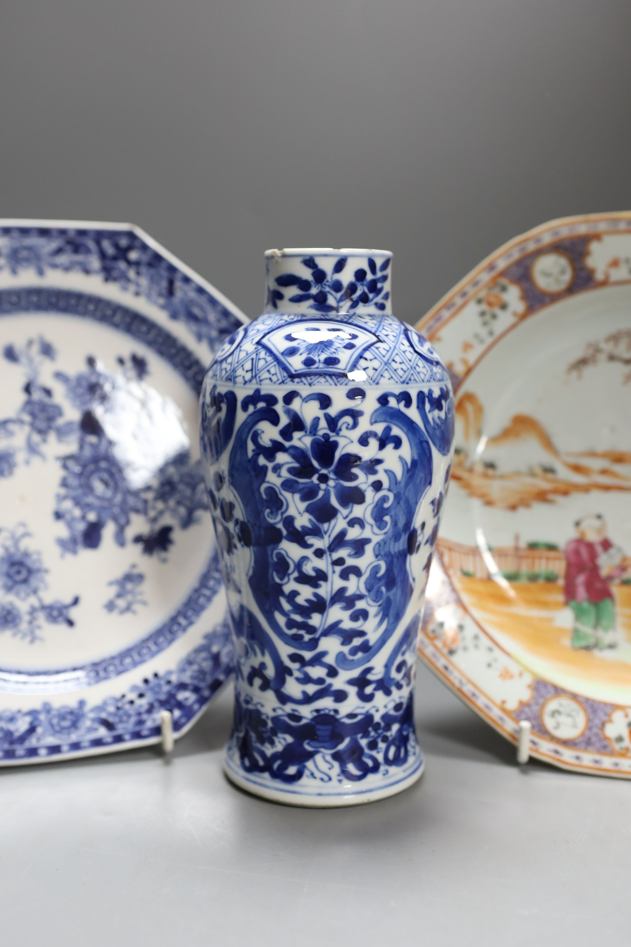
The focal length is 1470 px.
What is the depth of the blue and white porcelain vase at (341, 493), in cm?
54.9
